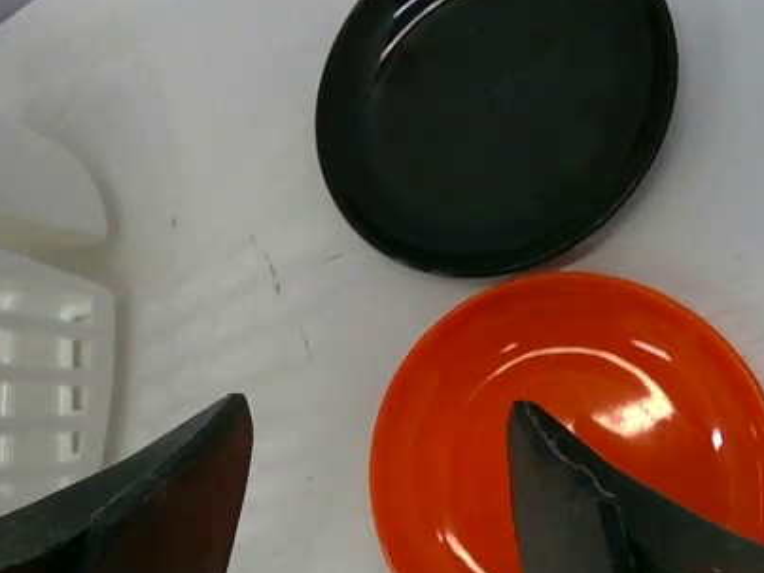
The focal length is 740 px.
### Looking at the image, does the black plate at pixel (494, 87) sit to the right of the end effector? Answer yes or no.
Yes.

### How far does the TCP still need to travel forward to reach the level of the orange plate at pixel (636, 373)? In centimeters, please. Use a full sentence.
The gripper's remaining advance to be level with the orange plate at pixel (636, 373) is 7.8cm.

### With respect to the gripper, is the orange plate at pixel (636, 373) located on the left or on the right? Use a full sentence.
The side of the gripper that the orange plate at pixel (636, 373) is on is the right.

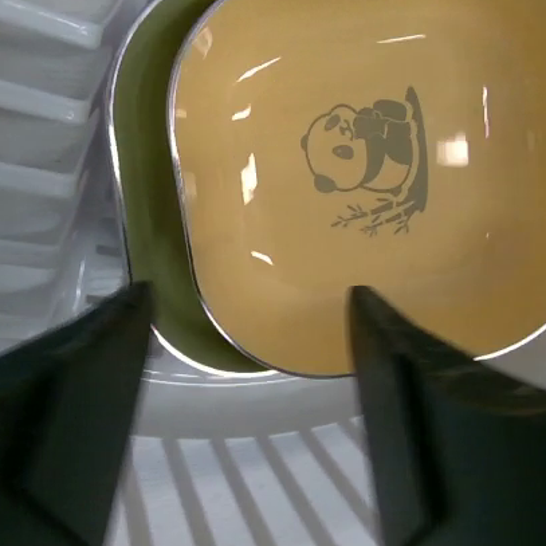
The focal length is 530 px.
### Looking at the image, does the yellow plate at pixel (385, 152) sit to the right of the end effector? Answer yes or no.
Yes.

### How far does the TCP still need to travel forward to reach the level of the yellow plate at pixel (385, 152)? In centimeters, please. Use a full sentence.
The gripper's remaining advance to be level with the yellow plate at pixel (385, 152) is 5.5cm.

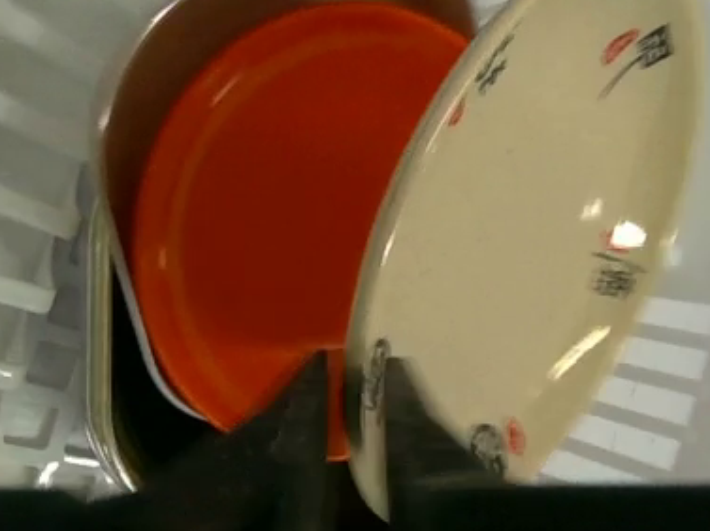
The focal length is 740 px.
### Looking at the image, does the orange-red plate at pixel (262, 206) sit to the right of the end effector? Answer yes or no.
No.

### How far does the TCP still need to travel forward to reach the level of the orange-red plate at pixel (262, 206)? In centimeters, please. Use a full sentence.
The gripper's remaining advance to be level with the orange-red plate at pixel (262, 206) is 7.0cm.

